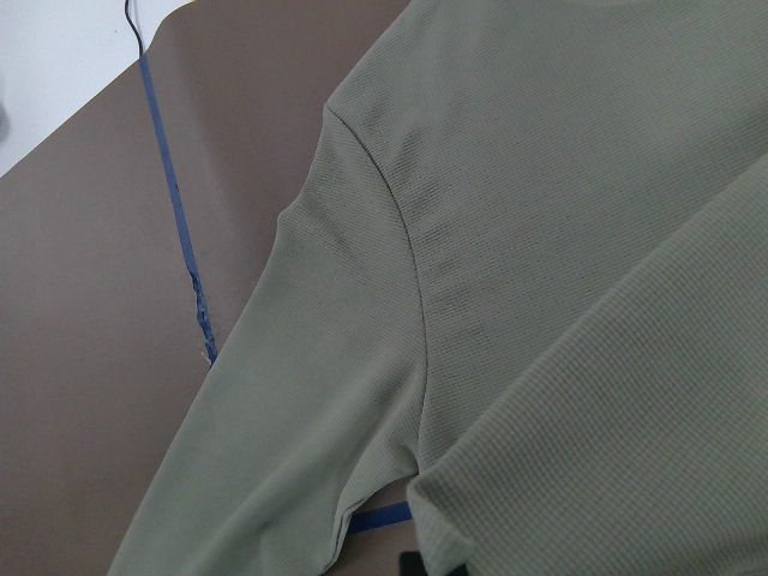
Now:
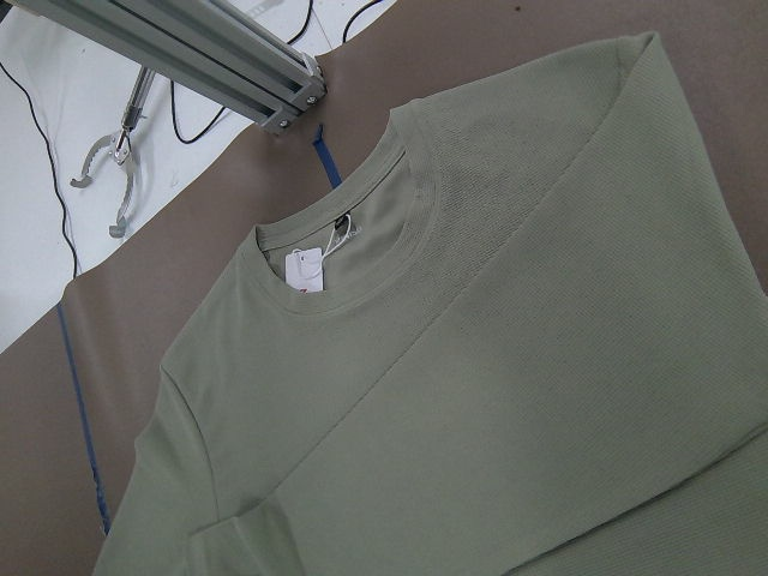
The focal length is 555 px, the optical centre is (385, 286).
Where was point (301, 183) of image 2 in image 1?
out of view
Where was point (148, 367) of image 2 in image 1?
[295, 121]
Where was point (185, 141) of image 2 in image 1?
out of view
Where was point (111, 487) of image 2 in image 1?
[222, 296]
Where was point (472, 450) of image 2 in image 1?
out of view
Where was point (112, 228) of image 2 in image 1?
out of view
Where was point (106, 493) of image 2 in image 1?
[213, 305]
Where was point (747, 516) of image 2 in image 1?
out of view
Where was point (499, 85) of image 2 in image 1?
out of view
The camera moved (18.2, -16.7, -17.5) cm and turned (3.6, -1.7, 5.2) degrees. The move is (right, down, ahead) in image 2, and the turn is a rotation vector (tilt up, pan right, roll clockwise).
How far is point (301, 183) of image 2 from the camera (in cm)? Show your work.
In image 1: out of view, so can't triangulate
Depth by eye ~ 48.3 cm
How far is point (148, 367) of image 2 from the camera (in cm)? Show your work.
In image 1: (295, 121)
Lens distortion: small
Without the rotation = (295, 121) rotated by (-3.6, 1.7, -5.2) degrees = (300, 167)
Shift in y = 167 - 367 = -200 px
Pixels from centre = 167 - 286 = -119 px
Depth = (focal length * move down - pixels from centre * move ahead) / shift = (555 * (-16.7) - (-119) * (-17.5)) / (-200) = (-9268.5 - 2082.5) / (-200) = -11351 / (-200) = 56.8 cm
